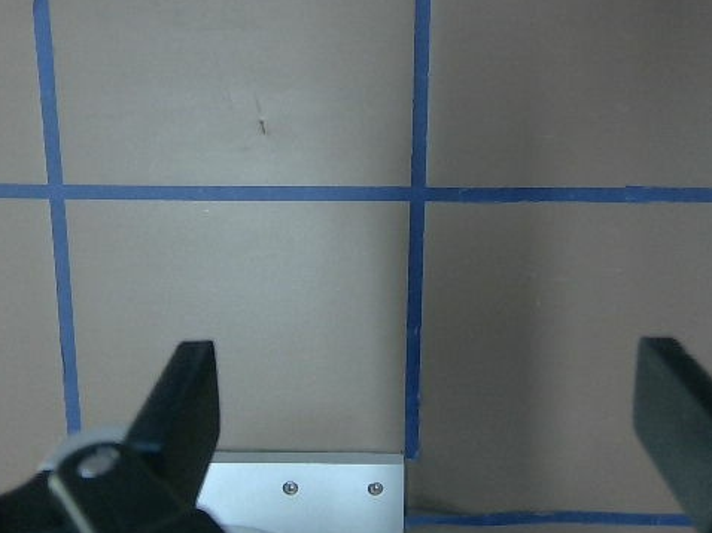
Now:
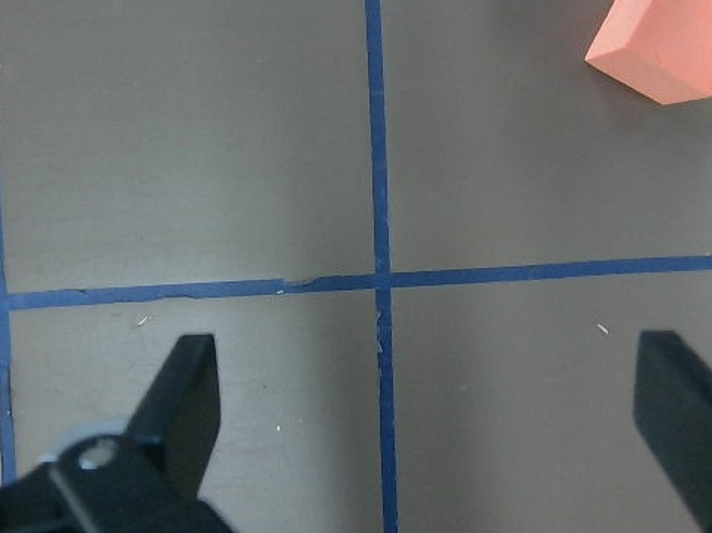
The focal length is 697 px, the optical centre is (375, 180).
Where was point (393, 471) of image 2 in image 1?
[427, 26]
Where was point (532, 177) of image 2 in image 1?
out of view
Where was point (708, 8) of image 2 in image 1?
out of view
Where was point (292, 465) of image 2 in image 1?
[323, 10]
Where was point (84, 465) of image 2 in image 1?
on the gripper
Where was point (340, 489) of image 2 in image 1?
[370, 40]
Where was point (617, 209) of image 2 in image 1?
out of view
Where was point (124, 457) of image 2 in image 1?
on the gripper
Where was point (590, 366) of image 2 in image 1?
out of view
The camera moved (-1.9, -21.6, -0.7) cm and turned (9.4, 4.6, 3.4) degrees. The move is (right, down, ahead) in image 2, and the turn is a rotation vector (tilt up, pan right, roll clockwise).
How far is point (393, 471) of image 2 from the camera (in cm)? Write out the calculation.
In image 1: (427, 26)
Lens distortion: small
With the camera's turn undone = (427, 26) rotated by (-9.4, -4.6, -3.4) degrees = (365, 142)
Parallax in y = 142 - 471 = -329 px
Pixels from centre = 142 - 180 = -38 px
Depth = (focal length * move down - pixels from centre * move ahead) / parallax = (697 * (-21.6) - (-38) * (-0.7)) / (-329) = (-15055.2 - 26.6) / (-329) = -15081.8 / (-329) = 45.8 cm
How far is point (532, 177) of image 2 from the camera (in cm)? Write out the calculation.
In image 1: out of view, so can't triangulate
Depth ~ 45.9 cm
